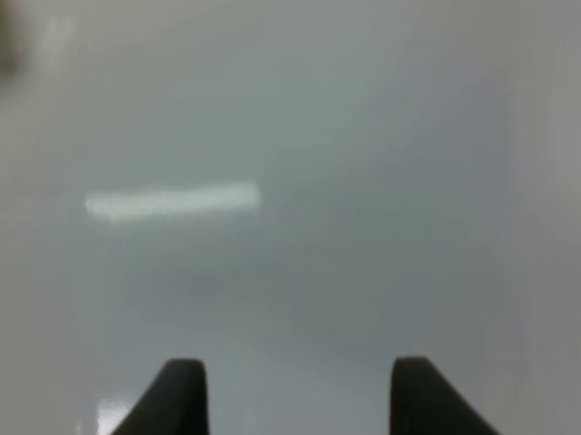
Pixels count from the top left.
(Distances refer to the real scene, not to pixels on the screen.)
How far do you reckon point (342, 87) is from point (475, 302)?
8.5 cm.
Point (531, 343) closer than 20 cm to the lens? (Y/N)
N.
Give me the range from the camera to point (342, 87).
25.6 cm.
